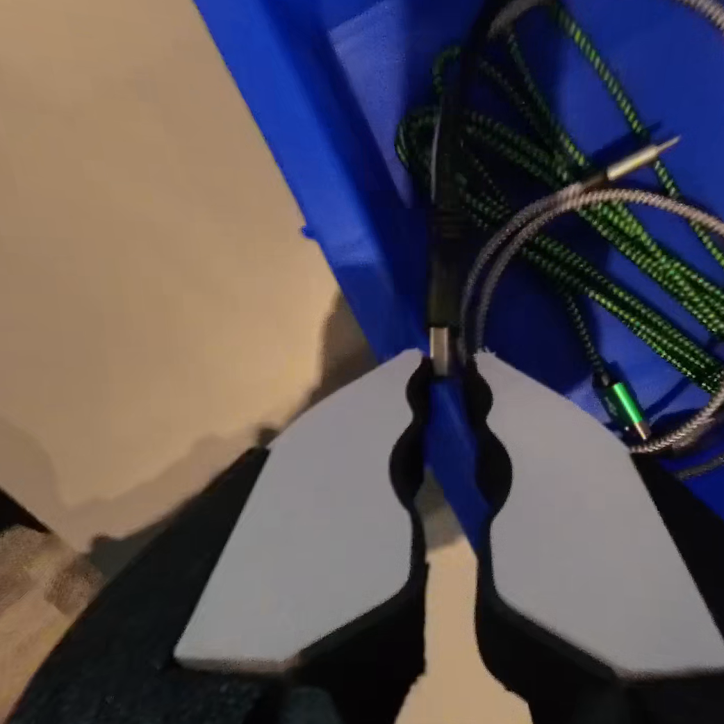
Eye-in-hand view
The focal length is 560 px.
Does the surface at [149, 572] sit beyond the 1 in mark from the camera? Yes.
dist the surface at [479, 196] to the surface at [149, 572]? 5.9 in.
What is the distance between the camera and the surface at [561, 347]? 7.8 in.
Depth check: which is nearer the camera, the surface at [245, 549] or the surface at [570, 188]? The surface at [245, 549].
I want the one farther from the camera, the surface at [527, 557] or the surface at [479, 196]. The surface at [479, 196].
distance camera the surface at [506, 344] 7.9 in.
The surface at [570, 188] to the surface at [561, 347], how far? 2.2 in.
